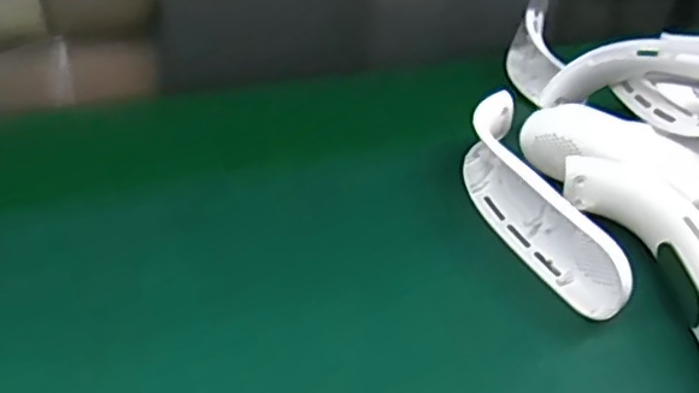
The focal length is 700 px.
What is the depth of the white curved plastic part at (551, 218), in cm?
45.9
